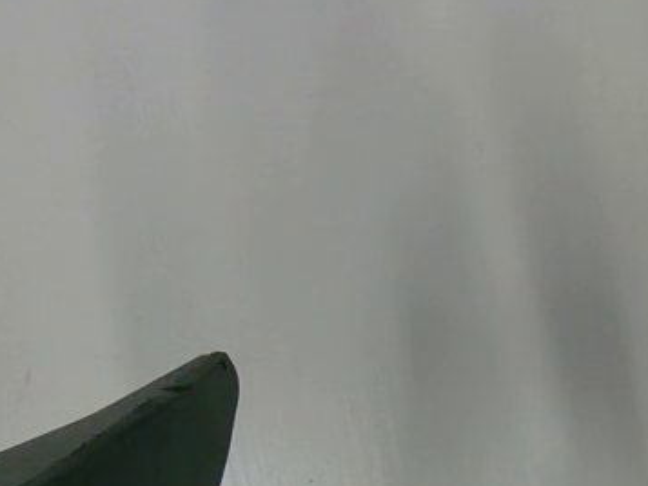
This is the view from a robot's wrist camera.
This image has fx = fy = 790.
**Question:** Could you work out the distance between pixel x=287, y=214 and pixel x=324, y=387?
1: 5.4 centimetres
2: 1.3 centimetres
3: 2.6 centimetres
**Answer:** 1

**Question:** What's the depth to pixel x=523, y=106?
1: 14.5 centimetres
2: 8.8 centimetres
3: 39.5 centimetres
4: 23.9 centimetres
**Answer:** 4

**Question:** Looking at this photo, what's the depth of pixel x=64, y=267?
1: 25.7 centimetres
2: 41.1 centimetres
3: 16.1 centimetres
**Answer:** 1

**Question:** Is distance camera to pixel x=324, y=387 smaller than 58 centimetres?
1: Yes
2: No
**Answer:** 1

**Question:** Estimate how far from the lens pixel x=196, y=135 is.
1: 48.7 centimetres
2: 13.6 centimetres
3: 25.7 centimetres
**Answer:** 3

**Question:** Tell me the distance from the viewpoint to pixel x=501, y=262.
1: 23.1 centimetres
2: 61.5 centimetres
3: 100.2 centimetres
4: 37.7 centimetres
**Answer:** 1

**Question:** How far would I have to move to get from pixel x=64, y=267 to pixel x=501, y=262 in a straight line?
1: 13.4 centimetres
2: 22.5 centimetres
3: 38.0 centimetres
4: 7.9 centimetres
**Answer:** 1

